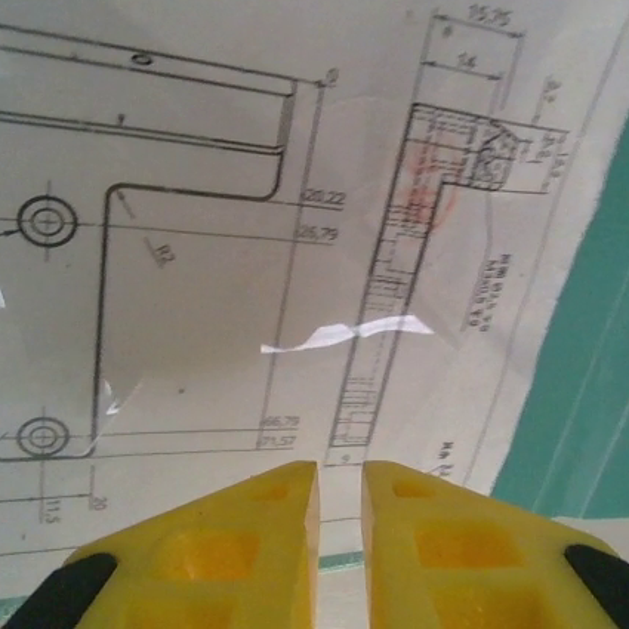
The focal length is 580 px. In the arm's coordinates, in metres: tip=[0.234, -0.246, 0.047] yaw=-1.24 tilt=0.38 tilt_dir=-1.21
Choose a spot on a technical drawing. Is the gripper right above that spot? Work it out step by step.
Technical drawing: pixel (157, 163)
Where the gripper would land: (288, 393)
Offset right in the picture ≈ -0.018 m
Offset up in the picture ≈ 0.049 m
Picture right, in the arm's axes = (cos(yaw), sin(yaw)) = (cos(-1.24), sin(-1.24)) = (0.325, -0.946)
Picture up, in the arm's axes = (-sin(yaw), cos(yaw)) = (0.946, 0.325)
Move = offset right · picture right + offset up · picture up = -0.018 · (0.325, -0.946) + 0.049 · (0.946, 0.325) = (0.041, 0.033) m
New position = tip + move = (0.234, -0.246) + (0.041, 0.033) = (0.275, -0.213) m
Length of the move = √(0.041² + 0.033²) = 0.053 m
Lined up (within 0.02 m)? 0.053 ≥ 0.02, so no
